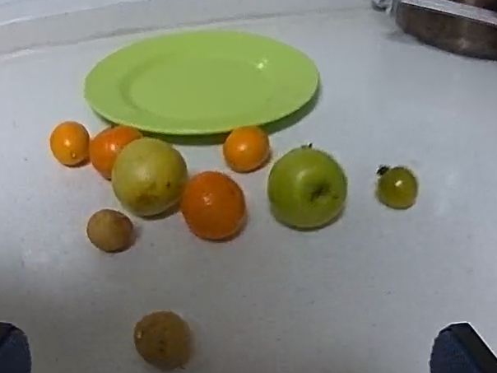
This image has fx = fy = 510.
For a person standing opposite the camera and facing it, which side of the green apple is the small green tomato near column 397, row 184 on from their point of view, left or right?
Left
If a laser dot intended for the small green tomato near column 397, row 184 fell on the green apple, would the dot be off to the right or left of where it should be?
Left
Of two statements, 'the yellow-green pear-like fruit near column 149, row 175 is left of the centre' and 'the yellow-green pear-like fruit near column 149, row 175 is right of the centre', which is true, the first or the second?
The first
